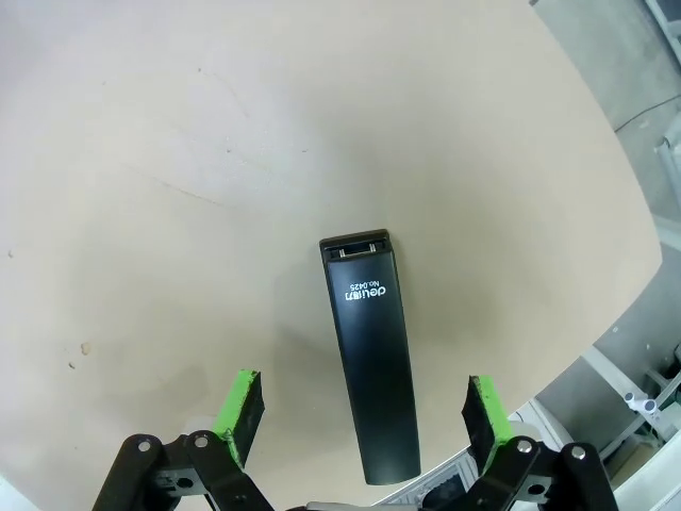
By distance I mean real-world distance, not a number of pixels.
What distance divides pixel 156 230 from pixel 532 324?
0.645 ft

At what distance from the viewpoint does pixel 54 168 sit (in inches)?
6.76

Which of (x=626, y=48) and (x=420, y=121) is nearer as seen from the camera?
(x=420, y=121)

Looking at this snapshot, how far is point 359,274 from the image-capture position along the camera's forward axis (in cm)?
15.3

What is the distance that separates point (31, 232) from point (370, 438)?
0.745 ft

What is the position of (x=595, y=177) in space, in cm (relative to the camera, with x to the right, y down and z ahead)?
(12.7, -4.4, 15.6)

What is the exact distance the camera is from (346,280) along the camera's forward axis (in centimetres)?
15.4

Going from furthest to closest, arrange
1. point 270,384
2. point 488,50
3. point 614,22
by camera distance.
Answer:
point 614,22 > point 270,384 > point 488,50

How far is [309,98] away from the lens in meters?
0.156

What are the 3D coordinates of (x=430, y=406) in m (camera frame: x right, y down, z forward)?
(0.052, 0.075, 0.197)

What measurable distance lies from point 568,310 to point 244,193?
174mm

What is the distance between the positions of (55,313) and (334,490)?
0.215 meters

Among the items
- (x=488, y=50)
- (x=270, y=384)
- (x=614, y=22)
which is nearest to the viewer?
(x=488, y=50)

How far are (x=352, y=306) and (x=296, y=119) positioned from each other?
0.083 meters

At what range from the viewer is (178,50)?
0.152 m

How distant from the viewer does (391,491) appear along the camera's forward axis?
22.1cm

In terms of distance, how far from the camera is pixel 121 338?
0.663 ft

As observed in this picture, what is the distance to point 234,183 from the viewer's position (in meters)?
0.171

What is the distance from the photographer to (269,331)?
0.193m

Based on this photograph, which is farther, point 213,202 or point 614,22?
point 614,22

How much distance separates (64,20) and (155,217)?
13.4cm

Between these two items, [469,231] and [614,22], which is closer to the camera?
[469,231]

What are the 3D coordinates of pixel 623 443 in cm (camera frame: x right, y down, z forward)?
(78.6, 47.8, 76.6)
